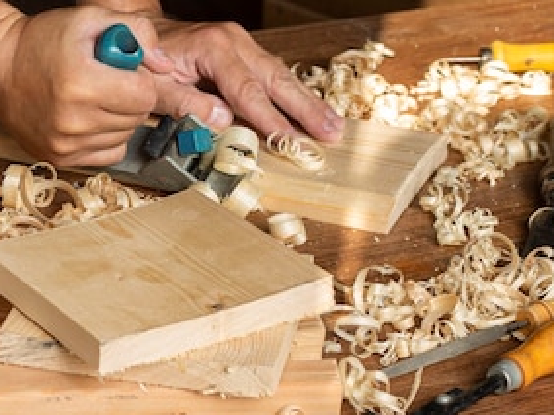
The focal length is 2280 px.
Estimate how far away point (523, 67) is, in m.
1.639
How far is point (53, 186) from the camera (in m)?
1.413
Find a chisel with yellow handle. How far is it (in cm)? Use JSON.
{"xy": [443, 408], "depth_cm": 120.4}
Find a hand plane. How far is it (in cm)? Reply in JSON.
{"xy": [162, 139], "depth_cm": 144.4}
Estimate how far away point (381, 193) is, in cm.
139.7
